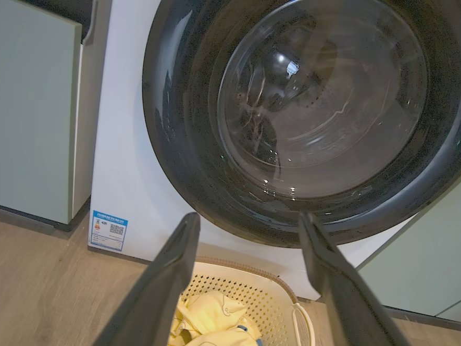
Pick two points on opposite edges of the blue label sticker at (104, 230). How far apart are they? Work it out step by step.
True span: about 6.9 cm
Edge pixels: (91, 227), (124, 235)
Apparent span = sqrt((124 - 91)^2 + (235 - 227)^2) = 34 px
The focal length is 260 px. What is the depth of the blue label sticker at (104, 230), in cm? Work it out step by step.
Depth = focal length * true span / apparent span = 260 * 6.9 / 34 = 52.8 cm
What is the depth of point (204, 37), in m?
0.307
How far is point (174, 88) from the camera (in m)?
0.335
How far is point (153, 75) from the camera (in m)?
0.321
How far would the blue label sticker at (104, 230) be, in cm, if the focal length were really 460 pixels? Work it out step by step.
Depth = focal length * true span / apparent span = 460 * 6.9 / 34 = 93.4 cm
